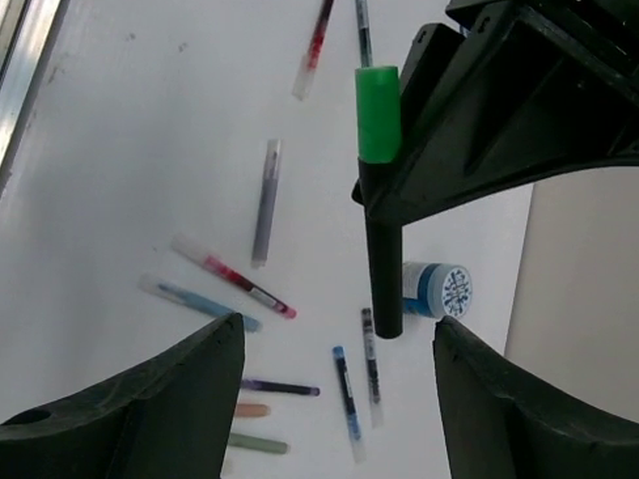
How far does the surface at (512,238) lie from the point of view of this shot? 795 mm
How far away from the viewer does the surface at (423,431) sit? 648 mm
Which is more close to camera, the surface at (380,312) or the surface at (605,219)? the surface at (380,312)
